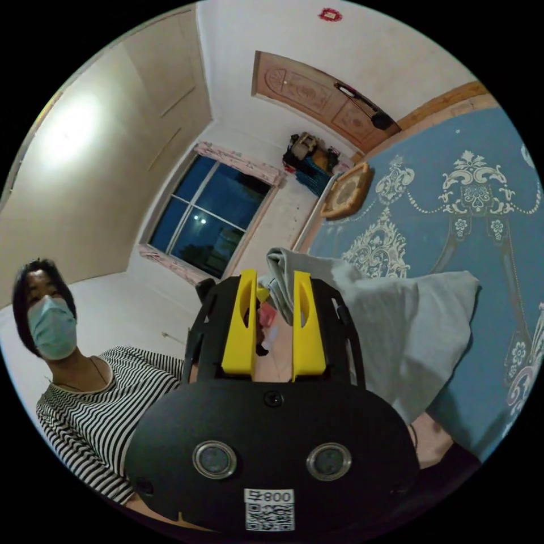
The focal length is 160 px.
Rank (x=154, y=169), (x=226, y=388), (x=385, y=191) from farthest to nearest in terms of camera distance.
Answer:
(x=154, y=169), (x=385, y=191), (x=226, y=388)

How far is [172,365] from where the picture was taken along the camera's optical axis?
0.360 metres

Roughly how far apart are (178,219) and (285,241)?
284.0cm

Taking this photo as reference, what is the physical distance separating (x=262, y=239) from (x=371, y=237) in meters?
3.085

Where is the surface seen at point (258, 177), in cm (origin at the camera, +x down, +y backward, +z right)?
(-236.9, -334.3, -34.7)

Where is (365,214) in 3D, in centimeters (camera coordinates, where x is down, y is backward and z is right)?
(-32.9, -72.1, 49.2)

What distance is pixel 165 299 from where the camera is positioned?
331.5 centimetres

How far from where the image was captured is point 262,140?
2928mm

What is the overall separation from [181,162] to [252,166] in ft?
6.118

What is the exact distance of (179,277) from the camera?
3402 millimetres

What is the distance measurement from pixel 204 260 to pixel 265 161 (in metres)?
2.850

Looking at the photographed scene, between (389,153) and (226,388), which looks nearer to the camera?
(226,388)

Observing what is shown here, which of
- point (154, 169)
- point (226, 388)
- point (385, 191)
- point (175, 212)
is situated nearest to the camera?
point (226, 388)

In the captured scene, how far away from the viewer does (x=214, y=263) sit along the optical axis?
3.799 m

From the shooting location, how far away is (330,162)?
107.69 inches

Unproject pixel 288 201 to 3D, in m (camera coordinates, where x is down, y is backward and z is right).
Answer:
(-1.775, -3.496, 0.379)

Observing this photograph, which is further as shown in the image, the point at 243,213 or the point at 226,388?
the point at 243,213

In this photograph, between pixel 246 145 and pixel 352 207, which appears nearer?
pixel 352 207

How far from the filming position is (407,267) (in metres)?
0.391

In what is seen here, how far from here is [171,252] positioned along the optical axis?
3673 mm

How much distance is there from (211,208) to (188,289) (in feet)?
6.735

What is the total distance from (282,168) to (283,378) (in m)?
4.184

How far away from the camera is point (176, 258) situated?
12.169 feet
